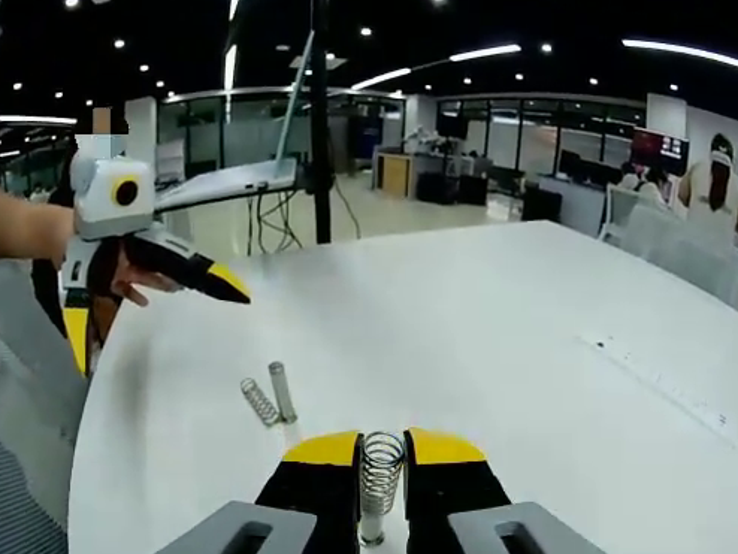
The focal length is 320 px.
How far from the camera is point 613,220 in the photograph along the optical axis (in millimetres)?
2031

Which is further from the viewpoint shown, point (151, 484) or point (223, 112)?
point (223, 112)

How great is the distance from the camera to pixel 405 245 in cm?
65.6

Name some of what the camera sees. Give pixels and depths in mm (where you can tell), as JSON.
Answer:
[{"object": "loose spring", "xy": [256, 402], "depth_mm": 245}, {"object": "white power strip", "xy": [656, 377]}]

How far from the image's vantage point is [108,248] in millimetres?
208

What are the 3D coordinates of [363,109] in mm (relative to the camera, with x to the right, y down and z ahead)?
(-104, -3170, 5399)

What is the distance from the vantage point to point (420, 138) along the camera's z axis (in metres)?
5.233

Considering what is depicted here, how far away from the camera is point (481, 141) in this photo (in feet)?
17.912

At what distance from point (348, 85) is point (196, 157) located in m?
3.119

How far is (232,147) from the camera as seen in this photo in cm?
491.4

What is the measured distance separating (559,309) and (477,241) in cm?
32.9

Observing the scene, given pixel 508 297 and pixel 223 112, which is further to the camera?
pixel 223 112

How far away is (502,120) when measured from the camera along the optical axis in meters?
5.036

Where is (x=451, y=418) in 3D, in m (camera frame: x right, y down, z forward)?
(0.069, 0.118, 0.239)

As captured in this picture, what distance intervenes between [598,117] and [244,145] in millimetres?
6111

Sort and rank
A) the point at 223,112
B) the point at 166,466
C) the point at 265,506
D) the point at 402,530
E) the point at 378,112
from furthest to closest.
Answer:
the point at 378,112 > the point at 223,112 > the point at 166,466 > the point at 402,530 > the point at 265,506

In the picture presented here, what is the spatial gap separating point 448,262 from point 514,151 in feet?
18.288

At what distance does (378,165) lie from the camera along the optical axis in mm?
5300
